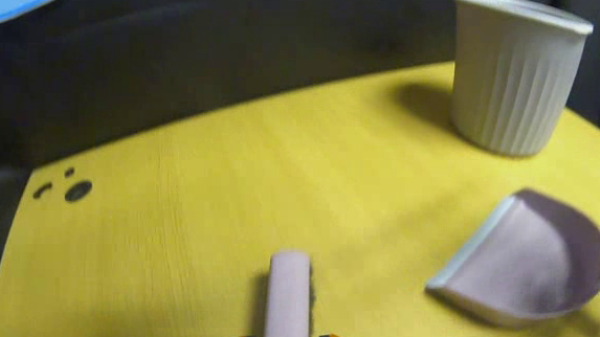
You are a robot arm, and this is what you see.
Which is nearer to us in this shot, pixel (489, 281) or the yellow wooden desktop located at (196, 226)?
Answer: Pixel (489, 281)
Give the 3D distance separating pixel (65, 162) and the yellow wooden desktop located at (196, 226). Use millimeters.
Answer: 346 millimeters
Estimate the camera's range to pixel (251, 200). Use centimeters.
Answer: 40.4 centimeters
